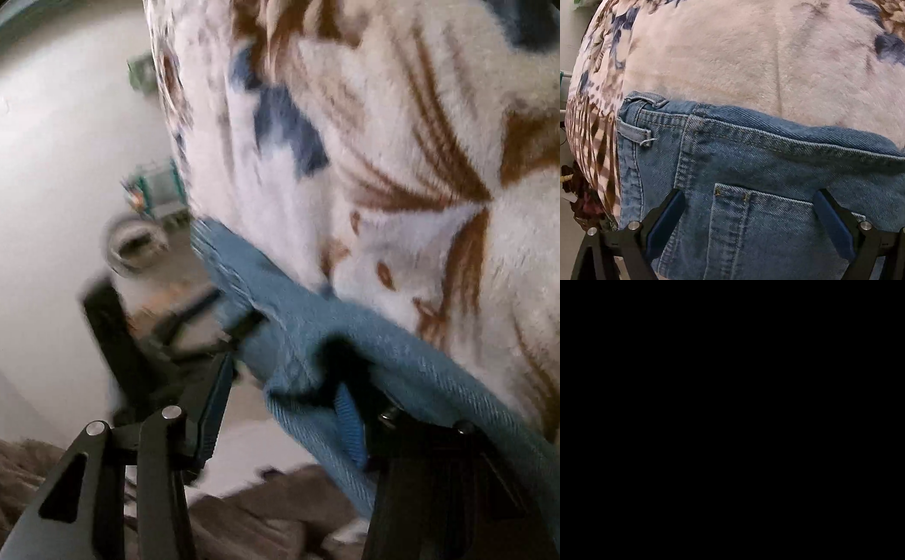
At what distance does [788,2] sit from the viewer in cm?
12.1

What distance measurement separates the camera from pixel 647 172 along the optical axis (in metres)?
0.15

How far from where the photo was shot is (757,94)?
13.4 cm

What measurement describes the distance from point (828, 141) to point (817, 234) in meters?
0.07

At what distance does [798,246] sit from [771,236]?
0.02 m

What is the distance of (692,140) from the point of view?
0.13 m

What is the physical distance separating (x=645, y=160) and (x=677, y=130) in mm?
53

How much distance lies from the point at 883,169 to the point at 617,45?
0.38 meters

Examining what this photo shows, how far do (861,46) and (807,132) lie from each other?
10.3 cm

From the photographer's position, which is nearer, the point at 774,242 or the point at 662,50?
the point at 774,242

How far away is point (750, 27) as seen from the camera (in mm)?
133

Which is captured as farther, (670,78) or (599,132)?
(599,132)

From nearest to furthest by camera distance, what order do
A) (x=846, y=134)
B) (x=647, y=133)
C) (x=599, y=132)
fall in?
(x=846, y=134)
(x=647, y=133)
(x=599, y=132)

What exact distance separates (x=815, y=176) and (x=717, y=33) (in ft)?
0.52

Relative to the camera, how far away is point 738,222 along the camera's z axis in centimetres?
12.0

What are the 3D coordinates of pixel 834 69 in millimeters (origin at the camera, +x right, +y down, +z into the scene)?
(85, -60, 112)

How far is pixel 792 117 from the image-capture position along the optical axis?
12.3cm

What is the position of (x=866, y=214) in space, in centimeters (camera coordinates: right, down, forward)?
(10.2, 5.9, 8.9)

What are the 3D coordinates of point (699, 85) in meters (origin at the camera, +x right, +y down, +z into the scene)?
(-0.032, -0.051, 0.150)

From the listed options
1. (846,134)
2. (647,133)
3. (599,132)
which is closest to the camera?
(846,134)

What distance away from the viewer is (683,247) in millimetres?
137

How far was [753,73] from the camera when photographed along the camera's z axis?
134mm
